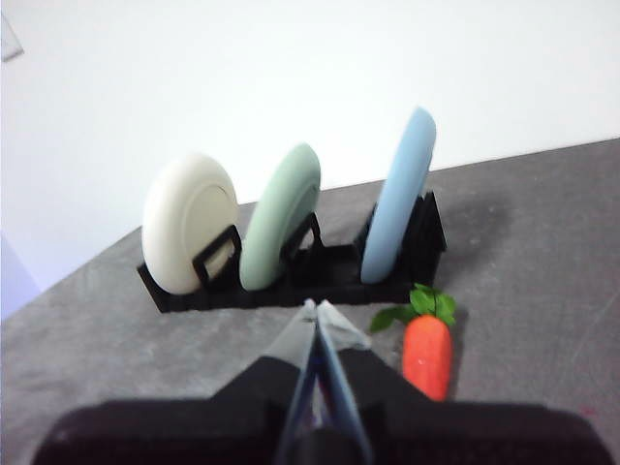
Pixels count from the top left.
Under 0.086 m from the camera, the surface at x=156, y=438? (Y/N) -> Y
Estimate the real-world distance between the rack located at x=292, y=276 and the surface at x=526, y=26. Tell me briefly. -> Best guess: 0.505 m.
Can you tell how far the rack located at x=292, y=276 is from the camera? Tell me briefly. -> 0.544 m or so.
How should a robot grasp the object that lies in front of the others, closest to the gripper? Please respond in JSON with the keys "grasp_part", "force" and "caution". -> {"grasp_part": "the sides of the main body", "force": "gentle", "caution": "avoid pulling on the leaves"}
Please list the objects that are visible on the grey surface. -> The visible objects are a black rack, white, green and blue plates, and an orange carrot with green leaves.
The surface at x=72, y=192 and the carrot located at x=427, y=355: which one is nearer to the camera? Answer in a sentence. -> That would be the carrot located at x=427, y=355.
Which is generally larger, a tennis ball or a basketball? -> A basketball is generally larger than a tennis ball.
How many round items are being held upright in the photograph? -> Three round items are being held upright.
